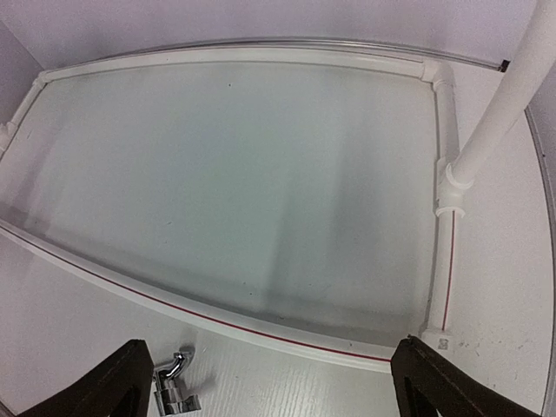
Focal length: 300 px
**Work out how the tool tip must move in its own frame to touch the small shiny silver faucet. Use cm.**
Left: 10.5 centimeters; down: 20.1 centimeters; forward: 7.4 centimeters

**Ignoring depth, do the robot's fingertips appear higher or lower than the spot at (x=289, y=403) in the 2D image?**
Higher

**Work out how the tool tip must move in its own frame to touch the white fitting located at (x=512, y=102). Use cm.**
Right: 16.1 centimeters; up: 8.7 centimeters; forward: 10.3 centimeters

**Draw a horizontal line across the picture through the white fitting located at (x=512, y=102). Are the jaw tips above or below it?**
Below

